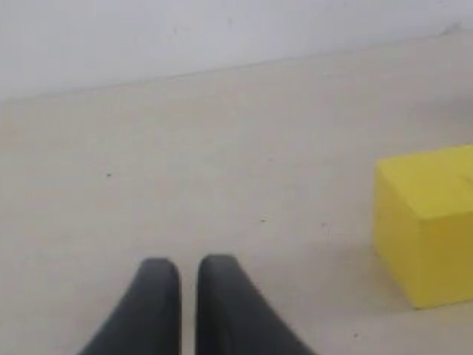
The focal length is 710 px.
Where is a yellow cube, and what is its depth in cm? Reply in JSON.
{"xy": [451, 213], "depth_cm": 36.3}
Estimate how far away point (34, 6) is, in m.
0.64
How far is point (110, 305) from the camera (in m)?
0.41
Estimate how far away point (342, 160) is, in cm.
52.8
